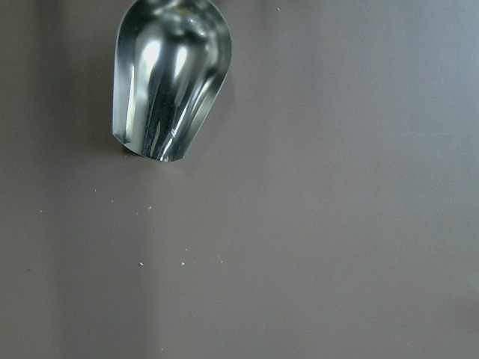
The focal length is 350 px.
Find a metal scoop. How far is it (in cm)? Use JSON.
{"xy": [174, 56], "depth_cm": 30.5}
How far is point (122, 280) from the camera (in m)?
0.336
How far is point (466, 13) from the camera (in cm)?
34.4
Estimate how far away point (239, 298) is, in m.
0.344
